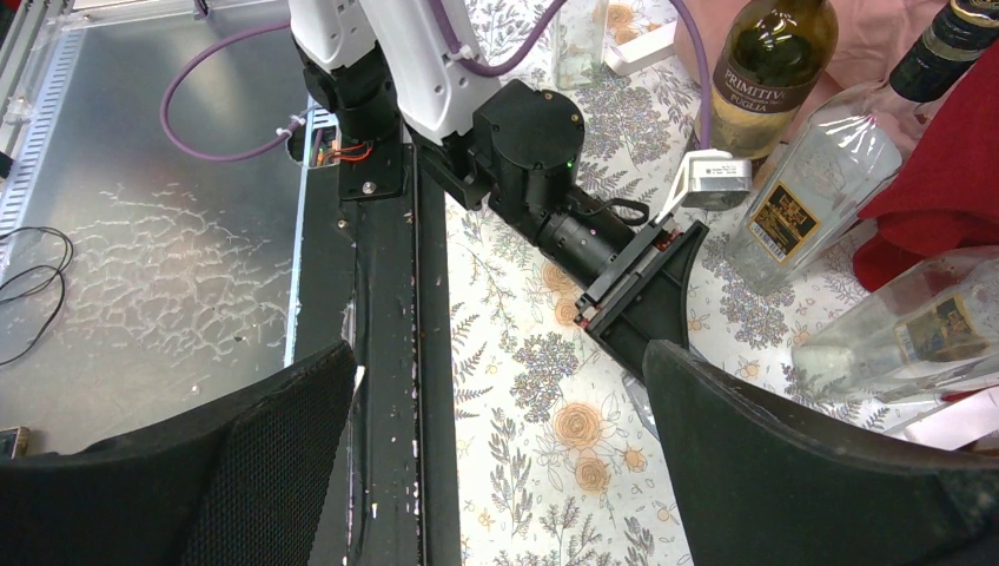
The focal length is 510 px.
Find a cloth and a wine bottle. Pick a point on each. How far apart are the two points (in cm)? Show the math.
Cloth: pixel (934, 218), depth: about 34.3 cm
Wine bottle: pixel (858, 136), depth: about 31.0 cm
Gap across the image: about 8.8 cm
Depth gap = 34.3 - 31.0 = 3.3 cm
Straight-line distance = sqrt(gap across the image^2 + depth gap^2) = sqrt(8.8^2 + 3.3^2) = 9.4 cm
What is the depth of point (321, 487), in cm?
12.3
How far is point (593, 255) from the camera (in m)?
0.350
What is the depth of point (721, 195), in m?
0.348
